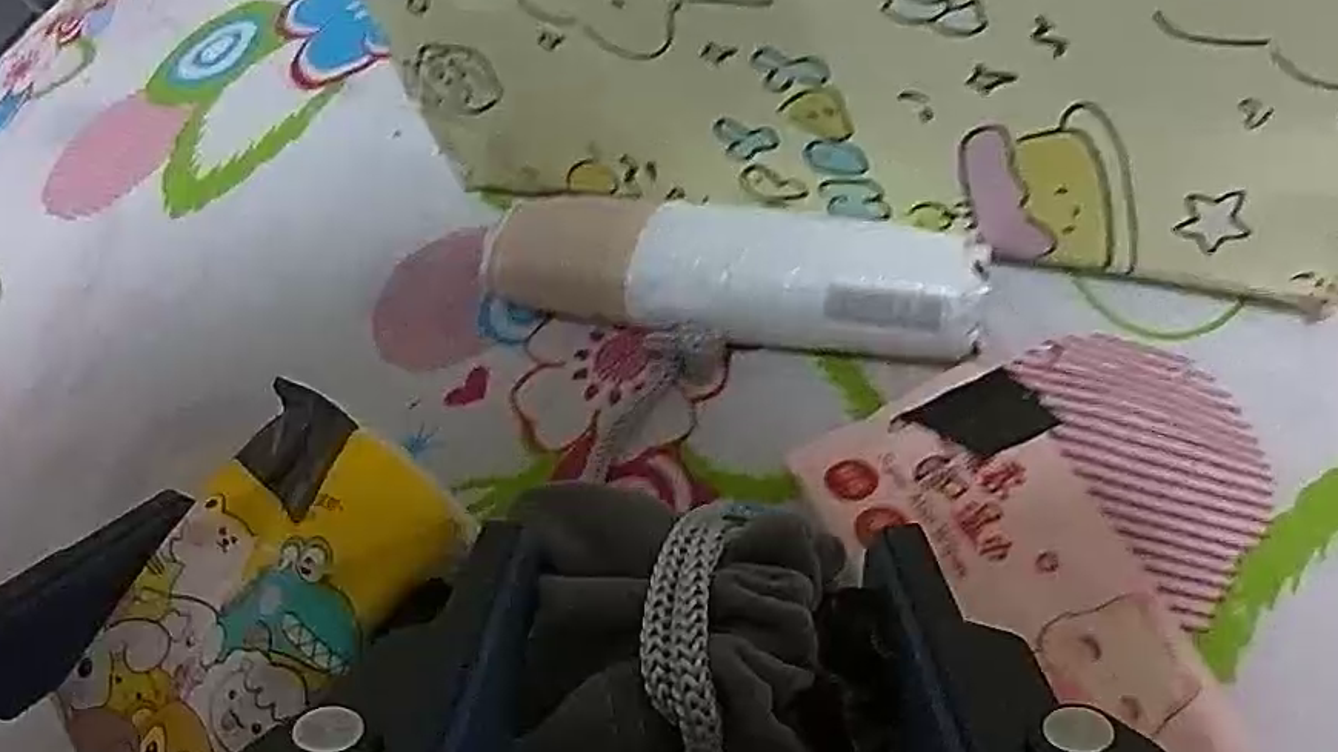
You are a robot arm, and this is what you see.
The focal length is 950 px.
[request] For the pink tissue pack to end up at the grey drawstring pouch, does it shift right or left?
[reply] left
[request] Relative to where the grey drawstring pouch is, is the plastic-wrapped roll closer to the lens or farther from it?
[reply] farther
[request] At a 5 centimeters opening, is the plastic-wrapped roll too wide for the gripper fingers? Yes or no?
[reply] no
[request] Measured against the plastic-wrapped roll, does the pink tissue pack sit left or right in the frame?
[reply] right
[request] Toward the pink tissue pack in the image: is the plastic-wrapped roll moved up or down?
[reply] down
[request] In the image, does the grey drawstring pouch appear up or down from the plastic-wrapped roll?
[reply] down
